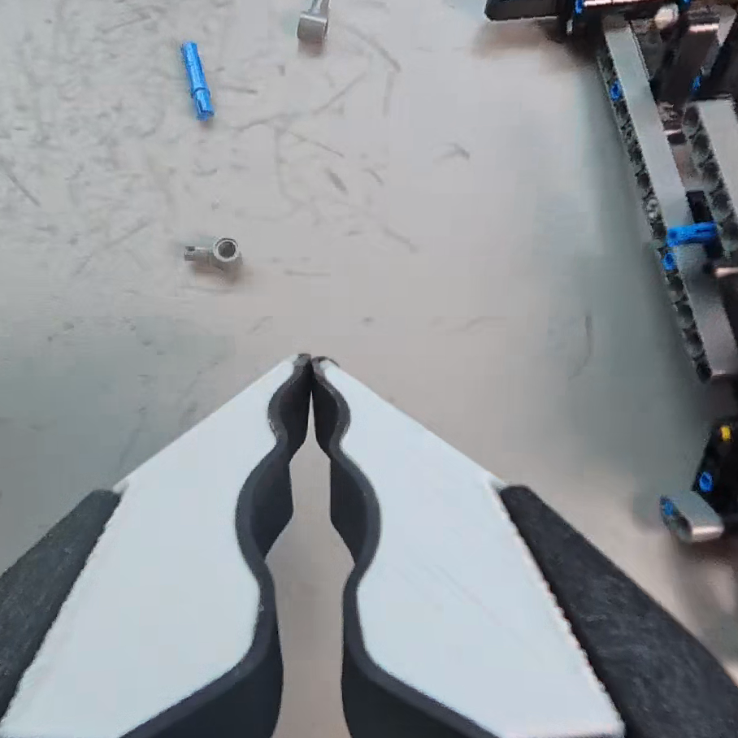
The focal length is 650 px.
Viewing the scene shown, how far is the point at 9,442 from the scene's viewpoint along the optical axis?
16.9cm

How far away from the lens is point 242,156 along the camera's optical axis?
197 mm

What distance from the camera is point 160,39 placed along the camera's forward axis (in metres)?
0.203

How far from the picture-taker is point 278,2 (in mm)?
211

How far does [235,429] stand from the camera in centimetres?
10.7

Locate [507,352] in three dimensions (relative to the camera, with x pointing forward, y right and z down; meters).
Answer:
(0.190, 0.037, -0.004)

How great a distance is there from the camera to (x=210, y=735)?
0.209 ft

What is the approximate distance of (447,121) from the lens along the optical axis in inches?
8.12

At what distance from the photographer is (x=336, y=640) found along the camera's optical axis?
0.541 feet

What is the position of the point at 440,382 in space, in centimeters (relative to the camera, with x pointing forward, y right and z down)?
(18.6, 1.8, 0.5)

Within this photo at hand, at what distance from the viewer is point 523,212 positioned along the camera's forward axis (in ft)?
0.660
